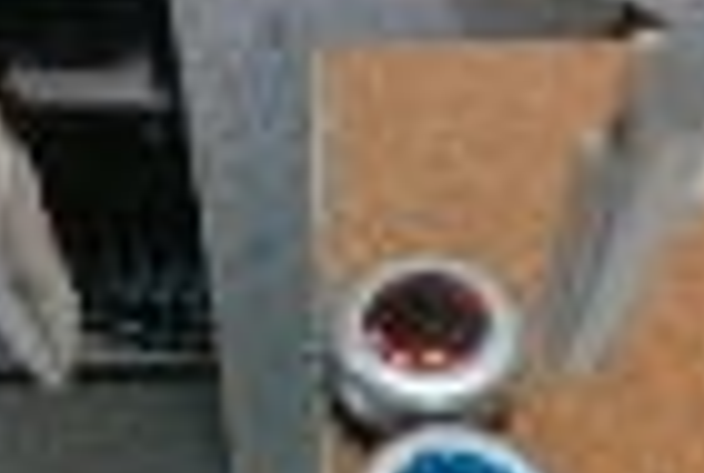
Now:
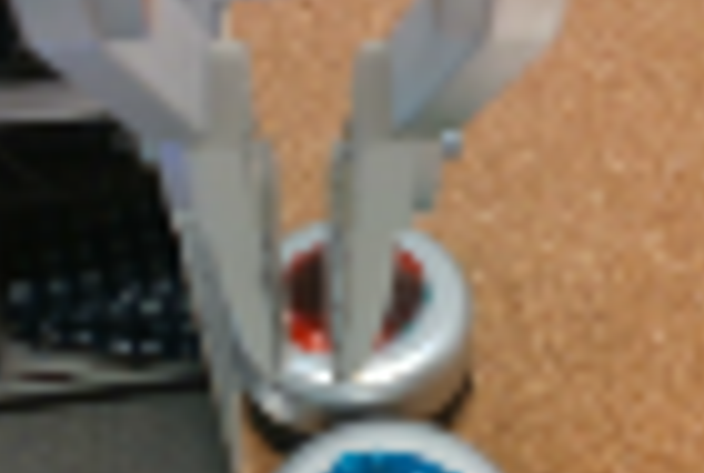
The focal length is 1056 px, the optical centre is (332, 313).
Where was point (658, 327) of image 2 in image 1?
[669, 369]
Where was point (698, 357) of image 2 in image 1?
[700, 396]
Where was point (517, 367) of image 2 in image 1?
[550, 391]
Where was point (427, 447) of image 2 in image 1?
[488, 449]
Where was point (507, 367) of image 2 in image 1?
[544, 391]
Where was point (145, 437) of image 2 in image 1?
[147, 418]
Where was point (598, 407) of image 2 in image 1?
[616, 430]
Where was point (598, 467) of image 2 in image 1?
out of view
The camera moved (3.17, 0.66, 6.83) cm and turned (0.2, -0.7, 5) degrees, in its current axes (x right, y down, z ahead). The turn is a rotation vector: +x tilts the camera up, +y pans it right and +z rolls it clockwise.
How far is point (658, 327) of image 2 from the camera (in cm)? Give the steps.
In image 1: (669, 369)
Lens distortion: small
Corrected for the turn = (669, 369) rotated by (-0.2, 0.7, -5) degrees = (687, 343)
Disparity in x = 687 - 658 = 29 px
Pixels from centre = 687 - 332 = 355 px
Depth = (focal length * move right - pixels from centre * move ahead) / disparity = (1056 * 3.17 - 355 * 6.83) / 29 = (3347.52 - 2424.65) / 29 = 922.87 / 29 = 31.8 cm
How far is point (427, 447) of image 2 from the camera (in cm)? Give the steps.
In image 1: (488, 449)
Lens distortion: small
Corrected for the turn = (488, 449) rotated by (-0.2, 0.7, -5) degrees = (513, 438)
Disparity in x = 513 - 427 = 86 px
Pixels from centre = 513 - 332 = 181 px
Depth = (focal length * move right - pixels from centre * move ahead) / disparity = (1056 * 3.17 - 181 * 6.83) / 86 = (3347.52 - 1236.23) / 86 = 2111.29 / 86 = 24.5 cm
